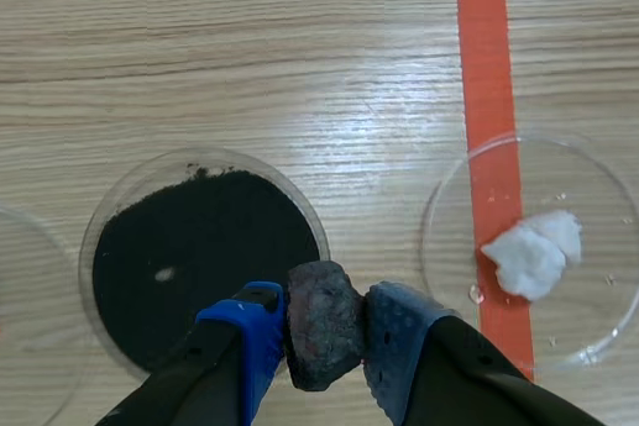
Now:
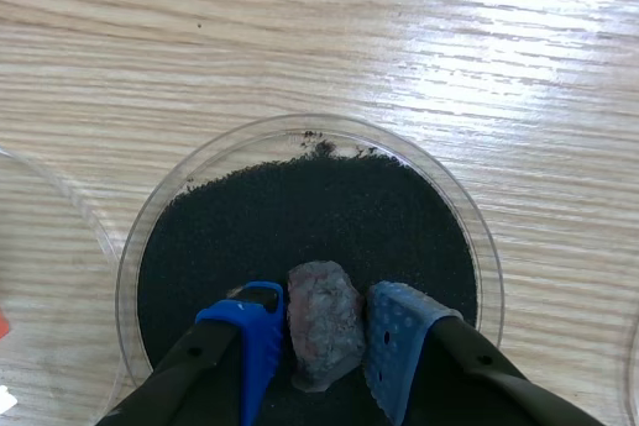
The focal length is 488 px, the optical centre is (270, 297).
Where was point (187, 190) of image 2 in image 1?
[117, 213]
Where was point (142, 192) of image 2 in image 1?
[85, 218]
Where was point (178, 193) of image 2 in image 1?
[111, 215]
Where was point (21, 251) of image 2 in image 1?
[4, 272]
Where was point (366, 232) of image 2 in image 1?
[238, 218]
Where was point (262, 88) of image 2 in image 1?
[155, 141]
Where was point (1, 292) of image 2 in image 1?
out of view
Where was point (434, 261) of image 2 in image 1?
[286, 229]
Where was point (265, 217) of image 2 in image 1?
[170, 220]
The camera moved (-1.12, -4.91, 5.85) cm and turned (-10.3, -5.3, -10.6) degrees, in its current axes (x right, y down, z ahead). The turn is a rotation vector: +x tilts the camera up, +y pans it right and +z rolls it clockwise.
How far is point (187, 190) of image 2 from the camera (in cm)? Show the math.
Same point in image 1: (117, 213)
Lens distortion: small
Corrected for the turn = (117, 213) rotated by (10.3, 5.3, 10.6) degrees = (185, 98)
Disparity in y = 98 - 190 = -92 px
Pixels from centre = 98 - 297 = -199 px
Depth = (focal length * move down - pixels from centre * move ahead) / disparity = (488 * (-4.91) - (-199) * 5.85) / (-92) = (-2396.08 - (-1164.15)) / (-92) = -1231.93 / (-92) = 13.4 cm
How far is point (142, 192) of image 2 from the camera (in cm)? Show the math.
Same point in image 1: (85, 218)
Lens distortion: small
Corrected for the turn = (85, 218) rotated by (10.3, 5.3, 10.6) degrees = (153, 98)
Disparity in y = 98 - 192 = -94 px
Pixels from centre = 98 - 297 = -199 px
Depth = (focal length * move down - pixels from centre * move ahead) / disparity = (488 * (-4.91) - (-199) * 5.85) / (-94) = (-2396.08 - (-1164.15)) / (-94) = -1231.93 / (-94) = 13.1 cm
